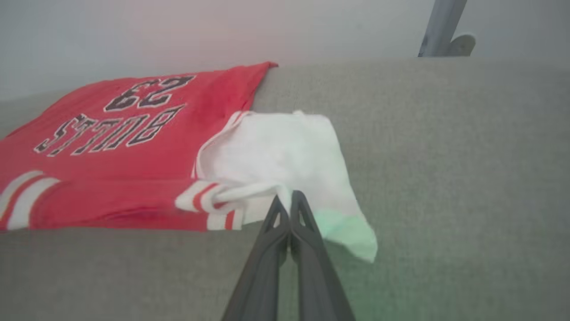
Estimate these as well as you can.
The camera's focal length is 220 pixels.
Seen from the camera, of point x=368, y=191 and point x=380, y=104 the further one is point x=380, y=104.
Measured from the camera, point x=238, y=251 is 16 cm away.
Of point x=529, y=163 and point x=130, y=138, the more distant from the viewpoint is point x=130, y=138.
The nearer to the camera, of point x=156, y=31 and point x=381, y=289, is point x=381, y=289.
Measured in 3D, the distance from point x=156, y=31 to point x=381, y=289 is 47 cm.
